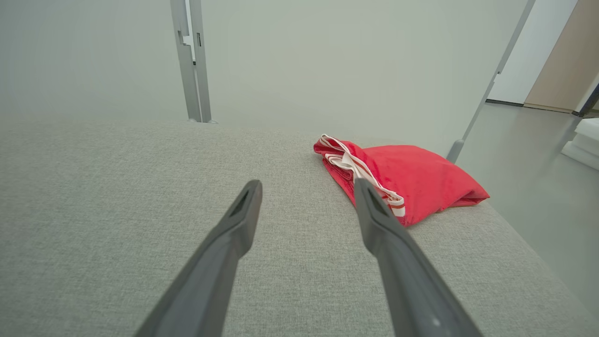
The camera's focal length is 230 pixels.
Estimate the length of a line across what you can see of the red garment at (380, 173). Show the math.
Actual size: about 22.1 cm
Edges: (314, 145), (458, 206)
Apparent size = sqrt((458 - 314)^2 + (206 - 145)^2) = 156 px
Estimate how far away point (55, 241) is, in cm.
19.7
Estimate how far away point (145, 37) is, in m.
0.645
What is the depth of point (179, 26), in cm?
63.8
